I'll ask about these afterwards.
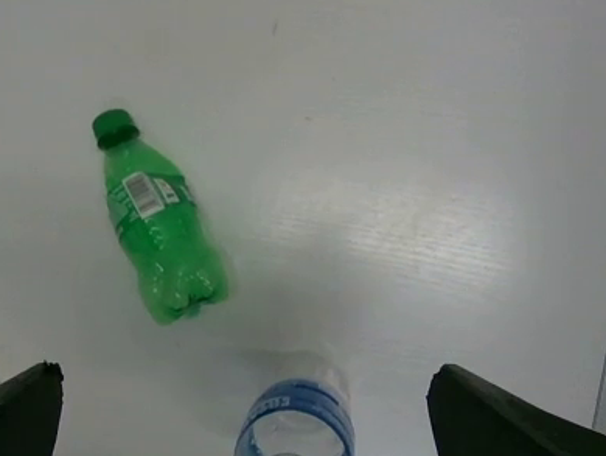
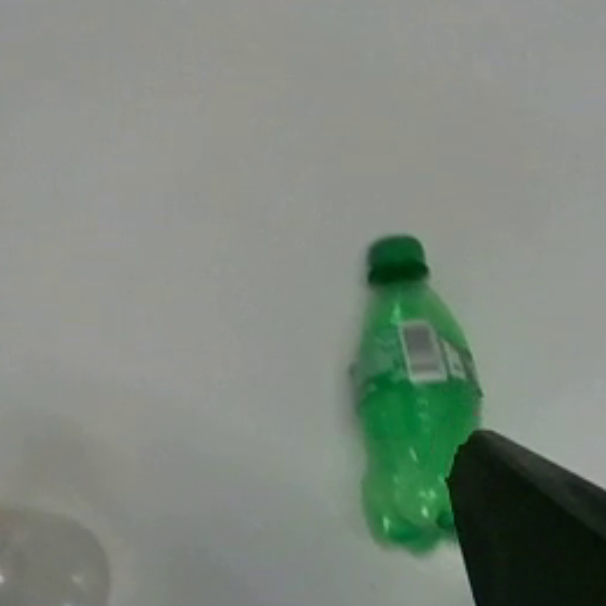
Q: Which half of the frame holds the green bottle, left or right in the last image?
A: right
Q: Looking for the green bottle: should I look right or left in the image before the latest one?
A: left
